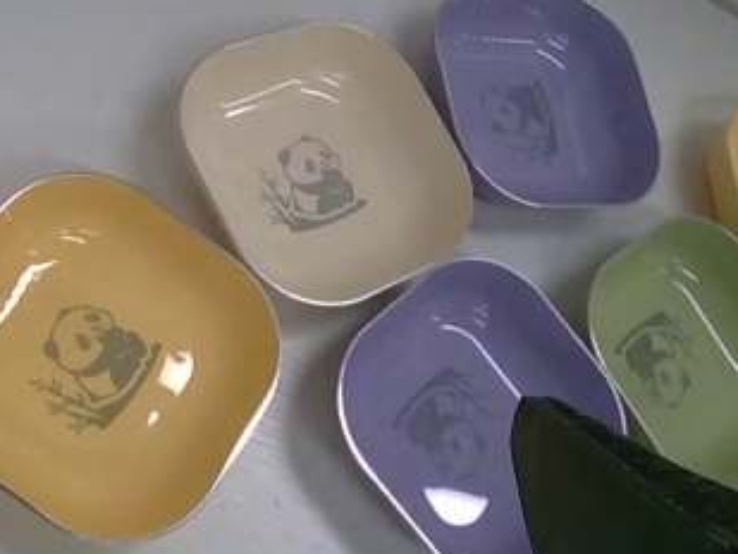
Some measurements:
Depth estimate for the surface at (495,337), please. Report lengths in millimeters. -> It's 494 mm away.
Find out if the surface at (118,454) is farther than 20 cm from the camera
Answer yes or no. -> yes
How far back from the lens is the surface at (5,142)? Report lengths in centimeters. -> Roughly 42.4 cm.
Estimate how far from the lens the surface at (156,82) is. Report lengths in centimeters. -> 47.0 cm, roughly.
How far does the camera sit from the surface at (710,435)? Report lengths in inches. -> Close to 21.7 in.
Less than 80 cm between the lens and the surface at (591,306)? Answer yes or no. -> yes
